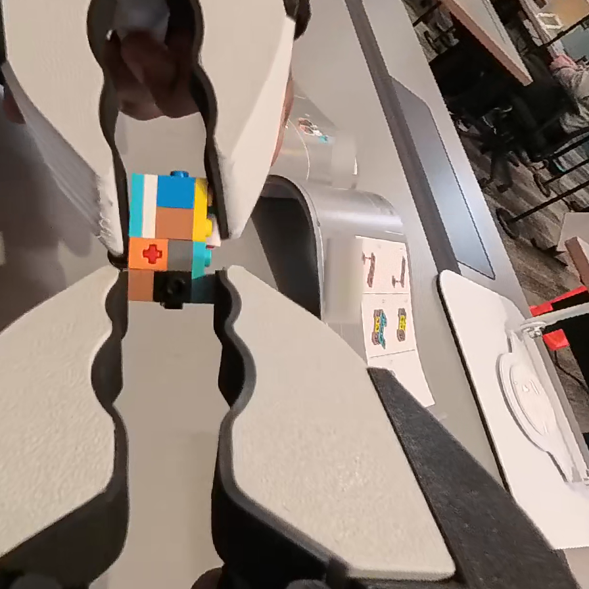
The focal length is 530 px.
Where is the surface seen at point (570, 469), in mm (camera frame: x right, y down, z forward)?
(217, 148, 508)

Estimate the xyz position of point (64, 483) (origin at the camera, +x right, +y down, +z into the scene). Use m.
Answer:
(-0.032, 0.026, 0.066)

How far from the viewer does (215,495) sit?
0.247ft

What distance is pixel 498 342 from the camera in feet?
1.740

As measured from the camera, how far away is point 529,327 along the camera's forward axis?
54.8cm

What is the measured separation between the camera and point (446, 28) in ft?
17.539

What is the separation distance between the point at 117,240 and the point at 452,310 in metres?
0.397

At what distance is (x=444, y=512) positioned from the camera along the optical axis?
7.6cm

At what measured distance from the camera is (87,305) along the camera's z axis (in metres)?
0.102

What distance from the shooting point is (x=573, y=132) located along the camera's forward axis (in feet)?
12.176

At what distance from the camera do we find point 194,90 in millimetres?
137

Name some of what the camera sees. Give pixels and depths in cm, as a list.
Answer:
- white stand (519, 413): 48.1 cm
- build (174, 201): 13.1 cm
- instruction sheet (386, 310): 37.0 cm
